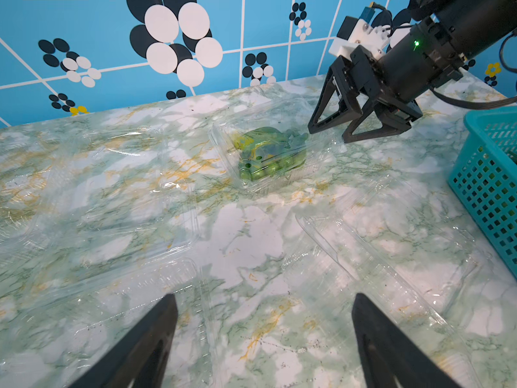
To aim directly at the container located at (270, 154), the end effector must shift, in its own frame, down.
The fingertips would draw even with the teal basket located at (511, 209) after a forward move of 15.4 centimeters.
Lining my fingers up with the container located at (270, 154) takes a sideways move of 1.6 centimeters to the right.
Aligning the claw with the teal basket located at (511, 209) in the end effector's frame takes 30.1 centimeters to the right and 5.7 centimeters down.
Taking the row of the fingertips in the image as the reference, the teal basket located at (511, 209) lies above it.
